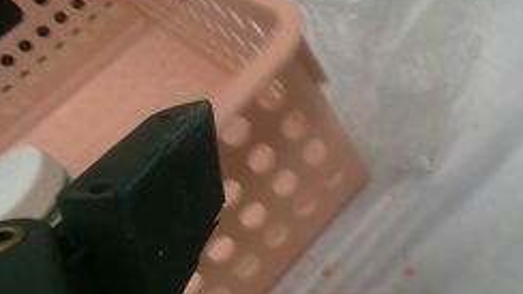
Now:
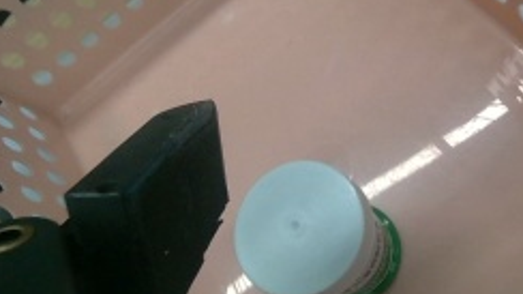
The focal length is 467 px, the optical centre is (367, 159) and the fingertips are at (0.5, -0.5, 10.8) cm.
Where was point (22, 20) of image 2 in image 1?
out of view
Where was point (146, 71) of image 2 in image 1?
[3, 157]
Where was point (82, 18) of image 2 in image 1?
out of view
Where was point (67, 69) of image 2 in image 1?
out of view
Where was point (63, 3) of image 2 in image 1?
out of view
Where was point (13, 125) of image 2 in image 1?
out of view
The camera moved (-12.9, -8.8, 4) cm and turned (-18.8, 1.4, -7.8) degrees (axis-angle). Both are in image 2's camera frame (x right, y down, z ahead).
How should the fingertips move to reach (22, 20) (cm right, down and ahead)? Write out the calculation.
Same point in image 1: out of view, so can't triangulate
Depth by eye ≈ 20.8 cm
Right of the camera ≈ -15.5 cm
Down from the camera ≈ -6.3 cm
Offset = (right, down, depth) - fingertips = (-15.5, -6.3, 20.8) - (0.5, -0.5, 10.8) = (-16.0, -5.8, 10.0) cm
Between the fingers? no
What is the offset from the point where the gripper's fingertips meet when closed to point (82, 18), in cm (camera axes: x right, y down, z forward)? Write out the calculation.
Same point in image 1: out of view, so can't triangulate
Depth by eye ≈ 22.1 cm
Right of the camera ≈ -13.6 cm
Down from the camera ≈ -6.8 cm
Offset = (right, down, depth) - fingertips = (-13.6, -6.8, 22.1) - (0.5, -0.5, 10.8) = (-14.1, -6.3, 11.3) cm
Between the fingers? no
